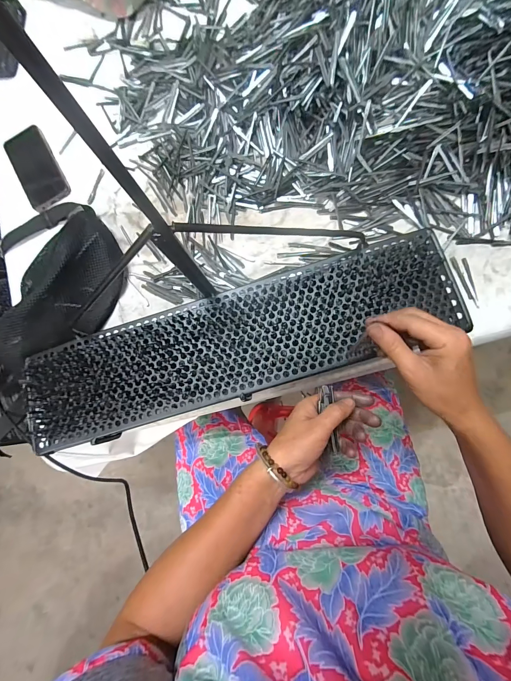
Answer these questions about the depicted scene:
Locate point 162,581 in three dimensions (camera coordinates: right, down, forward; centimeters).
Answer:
(-9.3, 23.9, 29.5)

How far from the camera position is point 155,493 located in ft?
3.47

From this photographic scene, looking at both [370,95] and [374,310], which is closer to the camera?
[374,310]

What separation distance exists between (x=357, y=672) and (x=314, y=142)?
2.018 feet

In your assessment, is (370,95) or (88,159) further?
(88,159)

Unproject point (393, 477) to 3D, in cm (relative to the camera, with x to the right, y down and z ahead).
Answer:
(20.6, 20.5, 44.5)

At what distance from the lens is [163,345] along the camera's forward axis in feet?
1.31

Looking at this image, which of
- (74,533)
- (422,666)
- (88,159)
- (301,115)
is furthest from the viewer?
(74,533)

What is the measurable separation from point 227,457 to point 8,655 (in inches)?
52.49

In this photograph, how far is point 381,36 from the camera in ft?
1.38

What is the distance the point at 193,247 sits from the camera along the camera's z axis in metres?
0.49

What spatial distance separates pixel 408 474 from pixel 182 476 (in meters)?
0.36

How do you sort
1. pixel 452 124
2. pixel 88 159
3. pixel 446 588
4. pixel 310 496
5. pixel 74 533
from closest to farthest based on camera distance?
pixel 446 588
pixel 310 496
pixel 452 124
pixel 88 159
pixel 74 533

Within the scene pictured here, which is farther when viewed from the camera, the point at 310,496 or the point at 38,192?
the point at 38,192

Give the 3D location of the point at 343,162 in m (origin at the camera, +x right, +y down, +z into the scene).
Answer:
(0.139, -0.280, 0.468)

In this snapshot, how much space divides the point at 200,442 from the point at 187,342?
20.0 centimetres

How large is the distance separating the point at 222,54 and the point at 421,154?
15.34 inches

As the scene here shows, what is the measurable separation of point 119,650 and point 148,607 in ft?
0.15

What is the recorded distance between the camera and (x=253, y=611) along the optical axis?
9.16 inches

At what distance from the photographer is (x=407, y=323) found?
0.944ft

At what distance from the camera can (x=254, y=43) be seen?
495 mm

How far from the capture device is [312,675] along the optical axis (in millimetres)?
190

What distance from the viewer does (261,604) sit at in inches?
9.22
